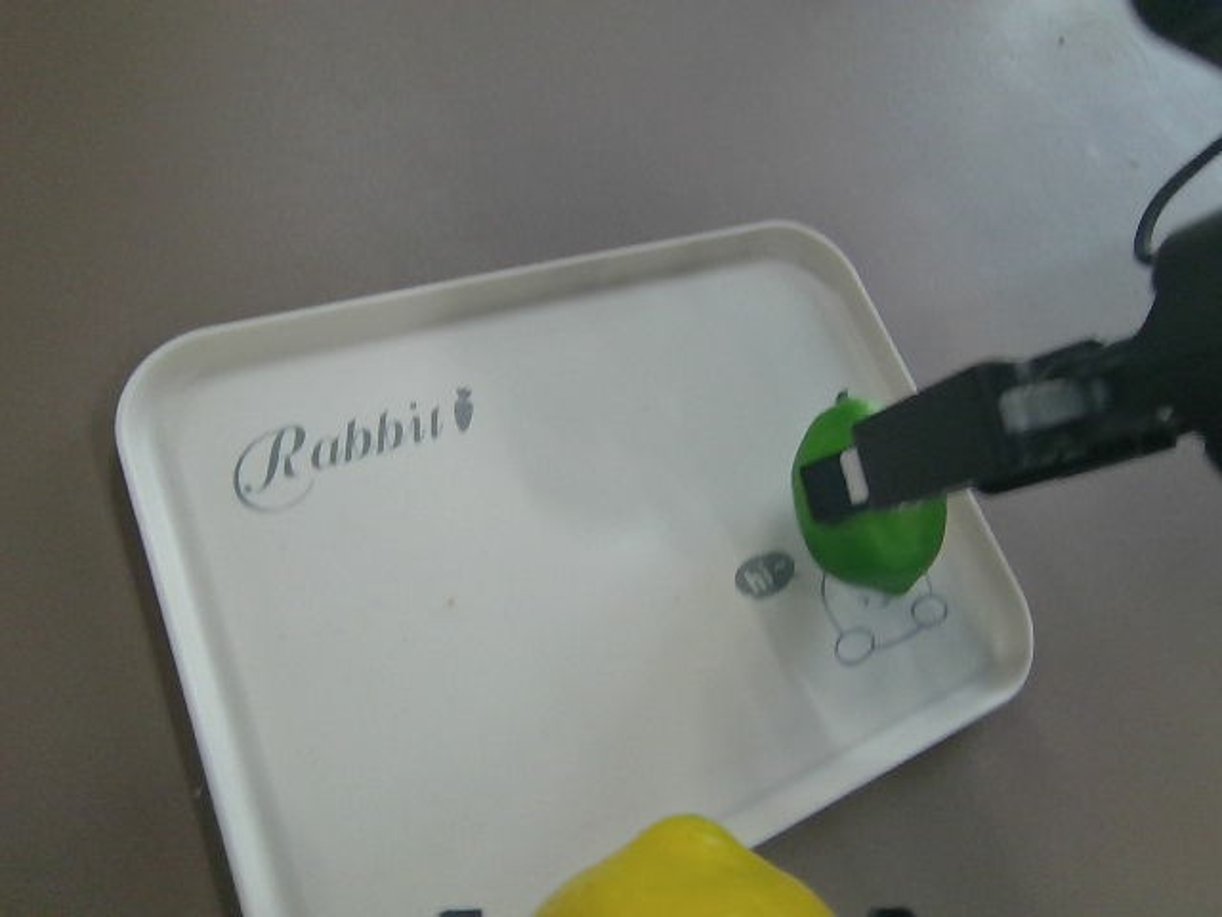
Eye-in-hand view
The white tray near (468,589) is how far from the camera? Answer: 305 millimetres
